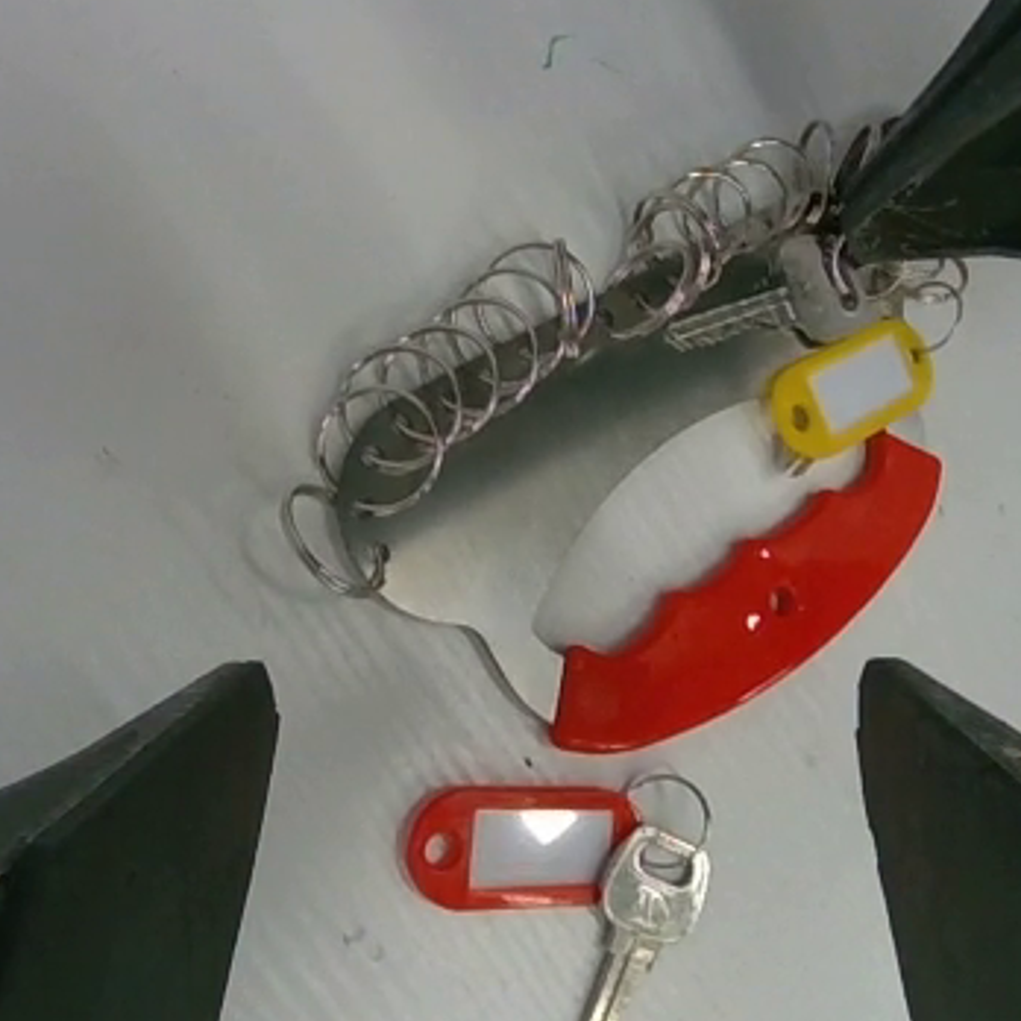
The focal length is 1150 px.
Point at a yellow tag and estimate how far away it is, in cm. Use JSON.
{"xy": [849, 388], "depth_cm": 25.5}
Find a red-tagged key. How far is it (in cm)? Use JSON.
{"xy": [555, 869], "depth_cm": 21.5}
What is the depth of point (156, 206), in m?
0.195
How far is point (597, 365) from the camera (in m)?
0.232
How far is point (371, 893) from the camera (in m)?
0.199
